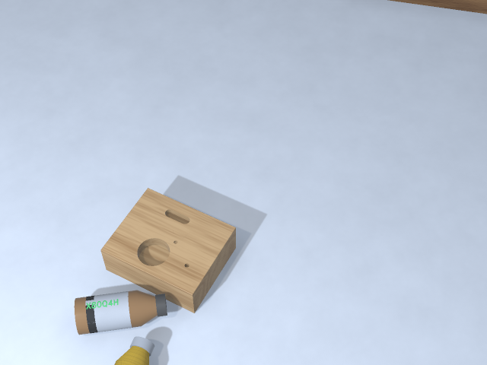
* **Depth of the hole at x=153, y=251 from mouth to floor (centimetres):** 1.8cm
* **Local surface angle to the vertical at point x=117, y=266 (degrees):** 0°
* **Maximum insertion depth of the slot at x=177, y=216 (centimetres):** 1.0cm
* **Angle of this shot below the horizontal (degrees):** 53°
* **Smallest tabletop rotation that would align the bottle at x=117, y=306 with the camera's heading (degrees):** 81°
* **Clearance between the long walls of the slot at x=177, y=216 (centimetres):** 1.3cm
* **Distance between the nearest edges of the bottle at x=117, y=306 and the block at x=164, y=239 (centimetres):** 0.5cm
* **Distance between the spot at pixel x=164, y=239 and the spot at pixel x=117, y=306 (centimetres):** 11.6cm
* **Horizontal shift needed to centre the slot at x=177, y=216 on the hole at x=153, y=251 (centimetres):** 6.6cm
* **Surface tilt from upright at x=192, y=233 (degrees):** 90°
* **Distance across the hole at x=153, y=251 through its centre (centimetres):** 4.5cm
